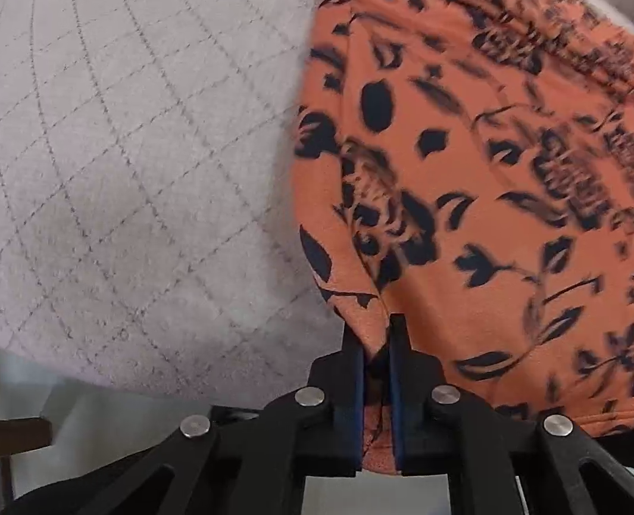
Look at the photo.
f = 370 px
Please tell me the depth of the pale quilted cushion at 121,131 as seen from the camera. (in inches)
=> 5.1
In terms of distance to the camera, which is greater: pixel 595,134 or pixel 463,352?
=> pixel 595,134
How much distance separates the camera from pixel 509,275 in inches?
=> 5.3
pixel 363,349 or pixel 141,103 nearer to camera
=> pixel 363,349
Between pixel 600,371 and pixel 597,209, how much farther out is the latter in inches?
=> 1.4
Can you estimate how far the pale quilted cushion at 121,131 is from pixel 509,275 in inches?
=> 6.7
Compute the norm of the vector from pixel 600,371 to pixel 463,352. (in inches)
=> 3.0
